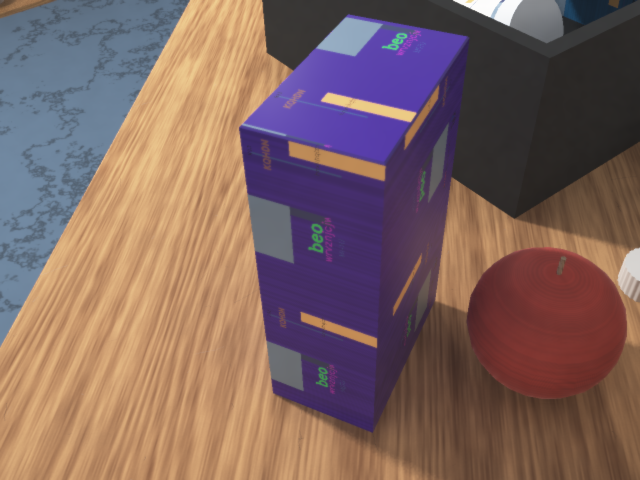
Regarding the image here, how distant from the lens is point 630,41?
1.418ft

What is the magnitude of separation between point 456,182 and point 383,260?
24.4cm

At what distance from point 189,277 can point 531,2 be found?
28.5cm

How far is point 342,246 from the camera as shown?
0.889ft

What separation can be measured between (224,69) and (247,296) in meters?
0.279

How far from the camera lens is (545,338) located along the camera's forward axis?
1.048 feet

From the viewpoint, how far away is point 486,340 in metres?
0.339

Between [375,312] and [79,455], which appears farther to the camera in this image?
[79,455]

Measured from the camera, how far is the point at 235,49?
65.1 cm

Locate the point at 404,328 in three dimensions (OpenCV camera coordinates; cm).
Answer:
(4.3, 4.5, 35.1)

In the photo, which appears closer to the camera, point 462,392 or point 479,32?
point 462,392

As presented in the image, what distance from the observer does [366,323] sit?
0.970 ft

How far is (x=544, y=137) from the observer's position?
0.431 meters

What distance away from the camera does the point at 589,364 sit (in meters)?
0.322

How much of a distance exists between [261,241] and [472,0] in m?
0.289

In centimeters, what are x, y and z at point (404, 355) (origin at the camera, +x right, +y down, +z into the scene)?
(4.6, 6.2, 37.3)

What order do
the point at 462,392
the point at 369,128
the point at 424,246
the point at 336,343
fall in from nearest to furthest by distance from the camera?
the point at 369,128, the point at 336,343, the point at 424,246, the point at 462,392
